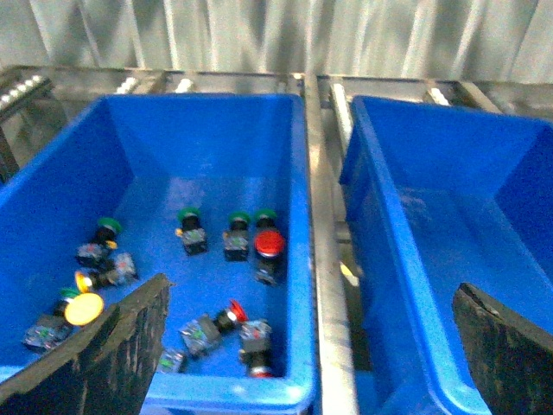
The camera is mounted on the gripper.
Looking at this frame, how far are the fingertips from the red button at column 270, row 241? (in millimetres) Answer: roughly 401 millimetres
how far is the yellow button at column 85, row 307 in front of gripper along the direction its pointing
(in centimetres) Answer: roughly 22 centimetres
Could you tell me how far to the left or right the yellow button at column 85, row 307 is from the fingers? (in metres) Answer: 0.24 metres to the left
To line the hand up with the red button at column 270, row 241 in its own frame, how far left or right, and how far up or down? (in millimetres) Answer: 17 millimetres to the left, 218 millimetres down
